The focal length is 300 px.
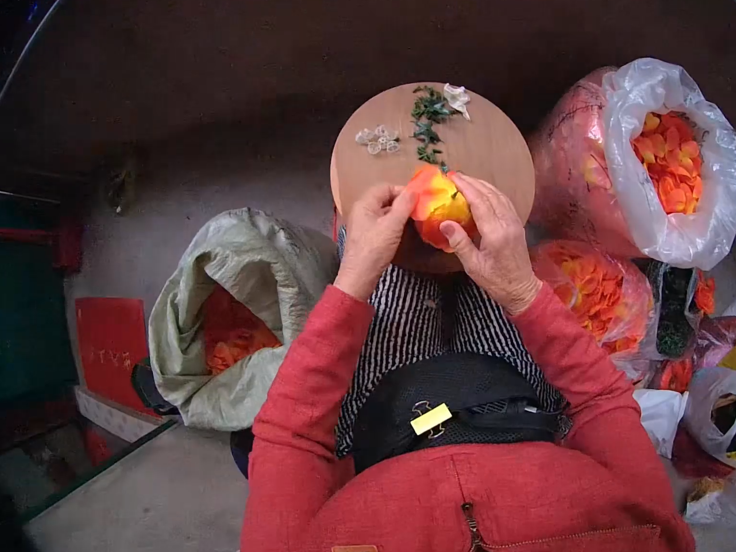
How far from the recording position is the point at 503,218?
10.40 inches

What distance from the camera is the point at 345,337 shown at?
280 mm

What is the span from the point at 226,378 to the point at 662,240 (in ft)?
2.75

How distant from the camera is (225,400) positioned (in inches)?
19.69

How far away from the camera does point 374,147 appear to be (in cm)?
37.2

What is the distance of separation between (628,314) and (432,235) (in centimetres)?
52.2

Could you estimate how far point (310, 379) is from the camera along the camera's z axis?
0.27 meters

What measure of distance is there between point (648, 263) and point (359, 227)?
79.9 centimetres

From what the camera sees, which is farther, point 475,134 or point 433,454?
point 475,134

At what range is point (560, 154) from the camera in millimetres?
452

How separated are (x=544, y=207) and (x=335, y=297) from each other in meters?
0.56

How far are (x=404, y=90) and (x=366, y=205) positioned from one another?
0.22 meters

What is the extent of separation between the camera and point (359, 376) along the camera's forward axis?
0.38m

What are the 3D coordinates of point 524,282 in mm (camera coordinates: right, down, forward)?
(157, 6, 269)

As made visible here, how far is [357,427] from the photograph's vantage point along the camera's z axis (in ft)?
1.13

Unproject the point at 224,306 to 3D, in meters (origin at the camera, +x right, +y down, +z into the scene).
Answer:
(-0.327, 0.068, 0.612)

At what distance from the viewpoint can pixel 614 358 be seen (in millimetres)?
476

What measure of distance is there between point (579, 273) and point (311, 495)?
660mm

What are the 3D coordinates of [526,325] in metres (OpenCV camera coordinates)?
(0.166, 0.053, 0.277)
